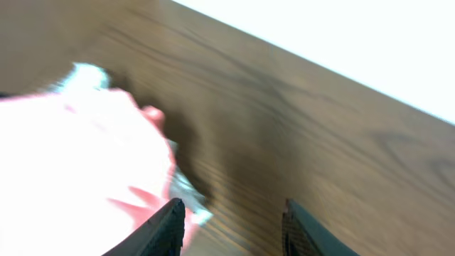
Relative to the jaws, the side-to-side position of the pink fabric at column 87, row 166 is 4.7 in to the left.
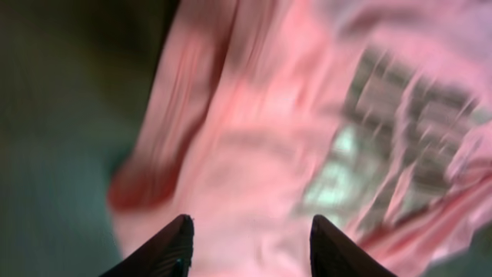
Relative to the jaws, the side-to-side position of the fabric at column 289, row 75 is 1.2 in to the right.
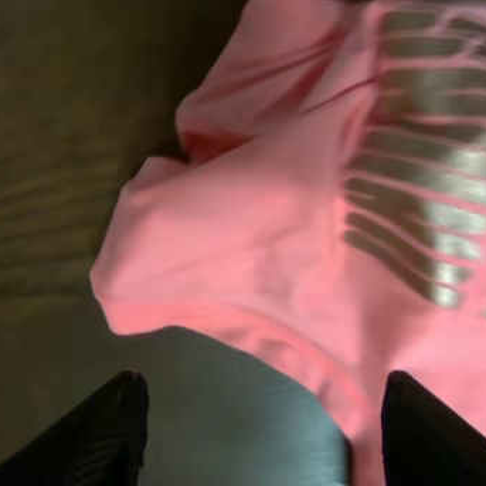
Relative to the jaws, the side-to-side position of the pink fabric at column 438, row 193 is 2.9 in to the right.
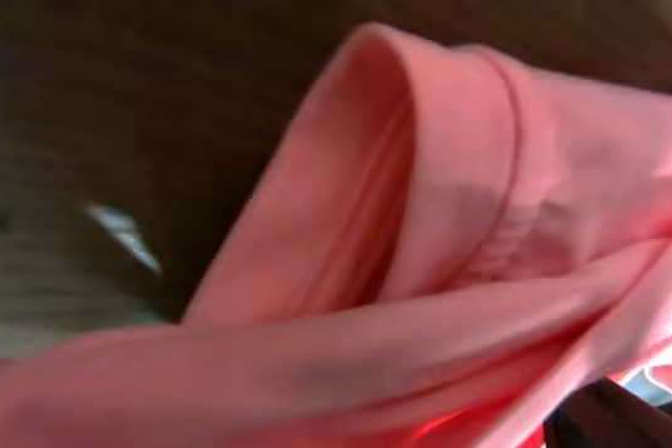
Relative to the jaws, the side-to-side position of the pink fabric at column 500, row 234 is 0.8 in to the right.
